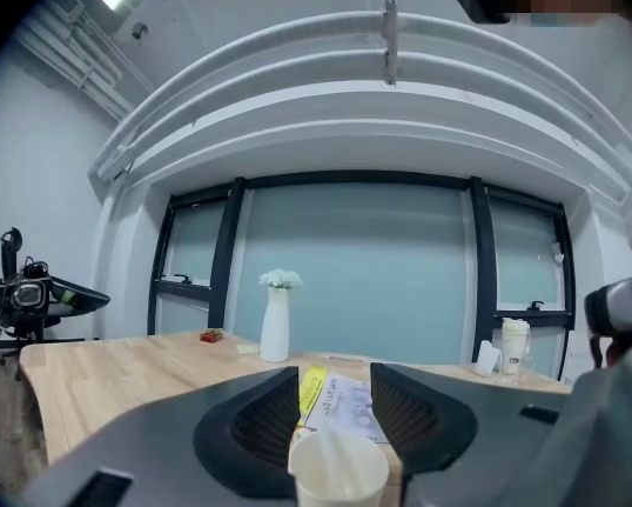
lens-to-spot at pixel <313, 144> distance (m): 0.926
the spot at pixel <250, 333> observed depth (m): 1.064
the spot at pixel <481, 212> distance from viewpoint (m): 0.789
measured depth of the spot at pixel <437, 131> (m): 0.725
